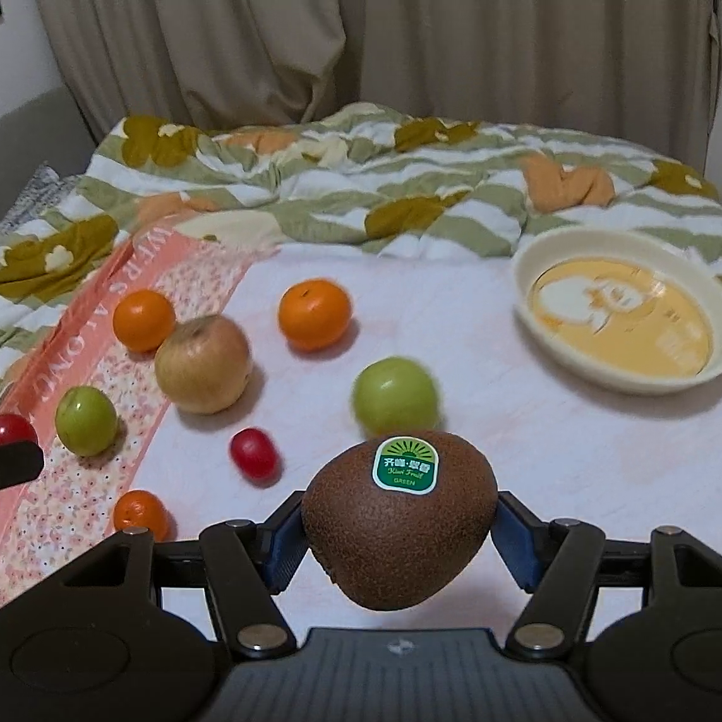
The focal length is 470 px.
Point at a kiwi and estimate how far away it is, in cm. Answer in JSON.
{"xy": [399, 525], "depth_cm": 11.3}
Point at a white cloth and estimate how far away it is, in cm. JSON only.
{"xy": [582, 455], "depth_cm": 28.6}
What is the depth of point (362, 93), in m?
1.268
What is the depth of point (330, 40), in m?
1.045
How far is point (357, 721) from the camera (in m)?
0.042
